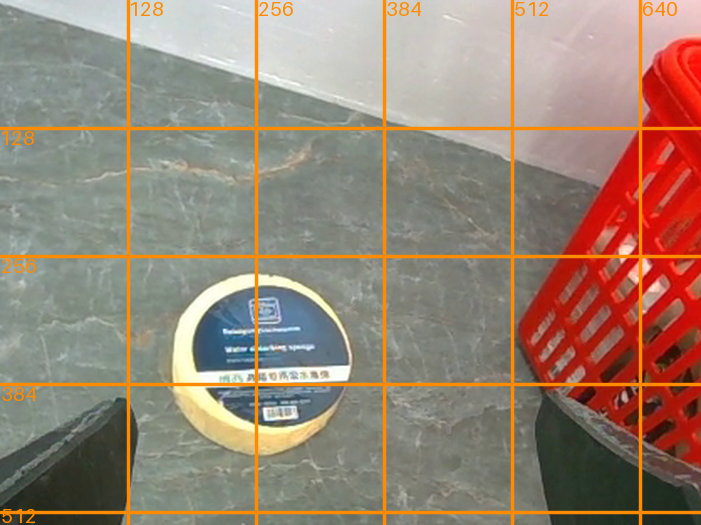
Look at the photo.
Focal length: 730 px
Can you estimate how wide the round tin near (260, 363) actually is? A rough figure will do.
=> approx. 11 centimeters
